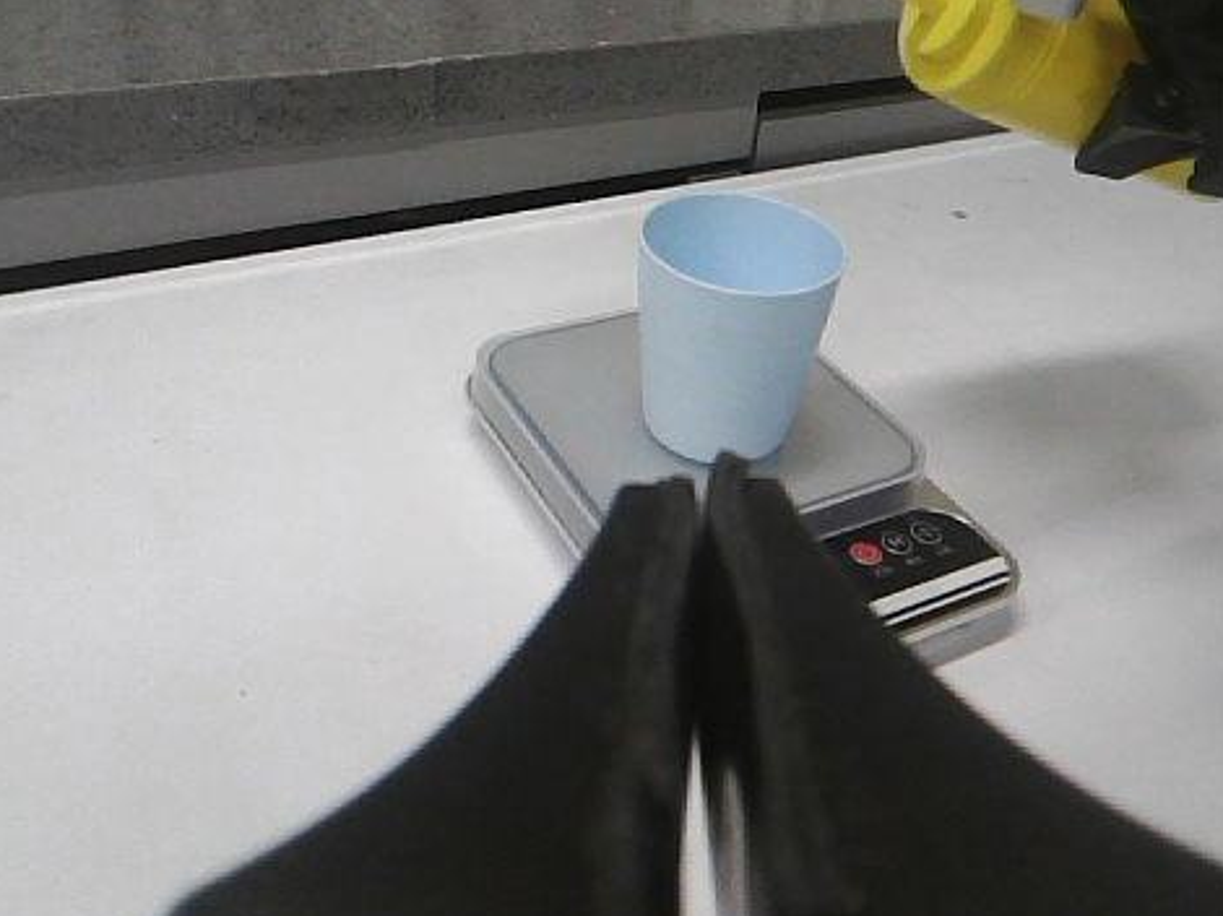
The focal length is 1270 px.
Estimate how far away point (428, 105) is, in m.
0.637
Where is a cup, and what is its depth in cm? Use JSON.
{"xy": [703, 326], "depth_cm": 43.2}
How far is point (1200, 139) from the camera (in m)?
0.411
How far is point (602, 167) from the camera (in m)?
0.735
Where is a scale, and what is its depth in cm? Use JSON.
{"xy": [552, 391], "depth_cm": 50.2}
